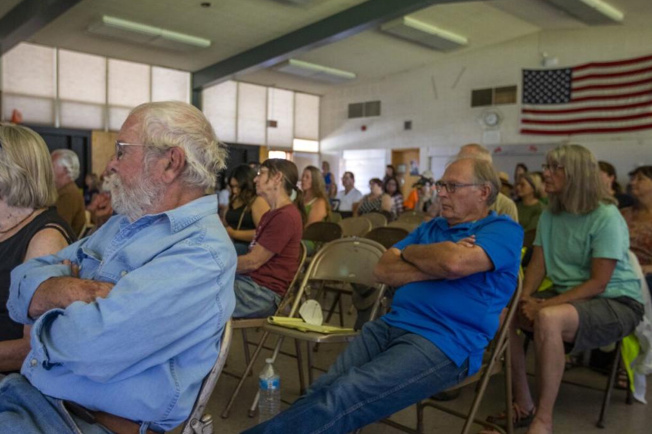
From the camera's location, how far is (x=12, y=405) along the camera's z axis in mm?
1253

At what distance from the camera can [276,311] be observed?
3.16 metres

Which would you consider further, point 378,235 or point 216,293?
point 378,235

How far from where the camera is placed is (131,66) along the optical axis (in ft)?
41.9

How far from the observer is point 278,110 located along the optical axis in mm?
15927

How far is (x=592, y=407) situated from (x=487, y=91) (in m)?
11.1

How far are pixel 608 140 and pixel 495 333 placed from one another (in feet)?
35.2

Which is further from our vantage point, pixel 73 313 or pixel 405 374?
pixel 405 374

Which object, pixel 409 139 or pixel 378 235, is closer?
pixel 378 235

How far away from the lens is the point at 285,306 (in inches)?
131

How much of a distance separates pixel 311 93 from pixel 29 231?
15.3 metres

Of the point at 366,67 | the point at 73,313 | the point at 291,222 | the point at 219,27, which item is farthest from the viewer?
the point at 366,67

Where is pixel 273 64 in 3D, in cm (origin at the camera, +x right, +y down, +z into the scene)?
(-113, -327, 1218)

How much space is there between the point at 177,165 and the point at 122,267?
0.29 metres

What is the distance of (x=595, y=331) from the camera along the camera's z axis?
2768mm

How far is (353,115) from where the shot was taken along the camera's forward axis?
1605 cm

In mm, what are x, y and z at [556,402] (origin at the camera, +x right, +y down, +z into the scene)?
(1310, 1058, 3246)

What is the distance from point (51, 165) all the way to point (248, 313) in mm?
1402

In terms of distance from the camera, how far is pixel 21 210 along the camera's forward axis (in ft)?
6.22

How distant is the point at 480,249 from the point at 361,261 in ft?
3.03

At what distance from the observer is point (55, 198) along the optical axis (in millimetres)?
1994

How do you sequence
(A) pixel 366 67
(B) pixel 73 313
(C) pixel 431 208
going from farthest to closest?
(A) pixel 366 67, (C) pixel 431 208, (B) pixel 73 313

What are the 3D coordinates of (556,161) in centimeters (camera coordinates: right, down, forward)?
(118, -28, 296)
